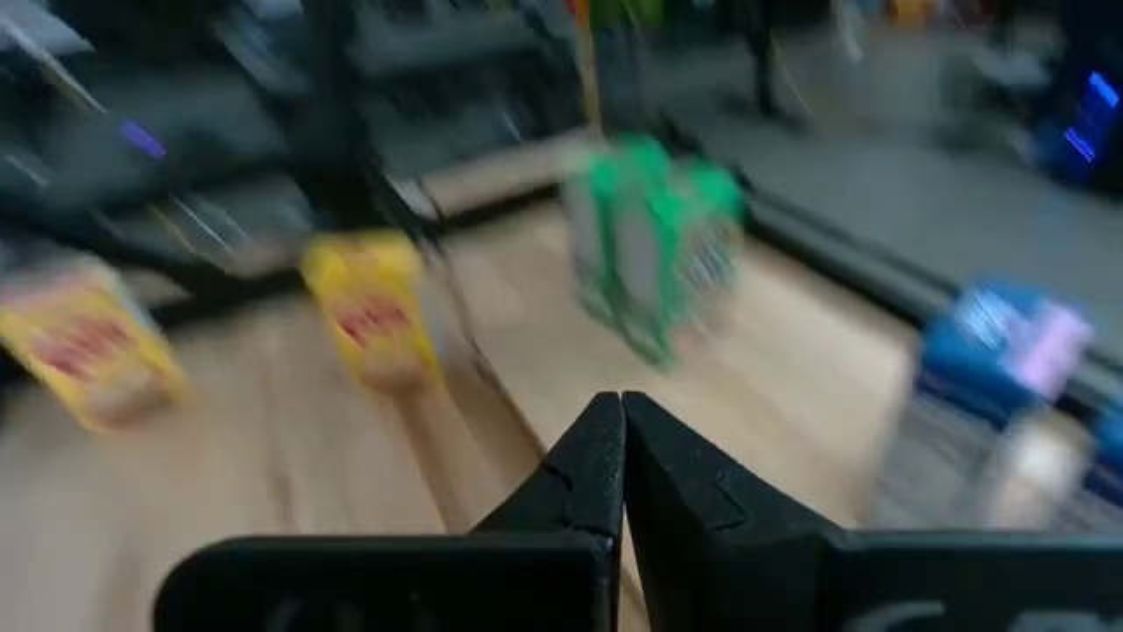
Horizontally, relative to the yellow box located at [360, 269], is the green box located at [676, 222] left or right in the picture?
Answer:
right
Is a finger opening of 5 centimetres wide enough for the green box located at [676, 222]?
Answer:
no
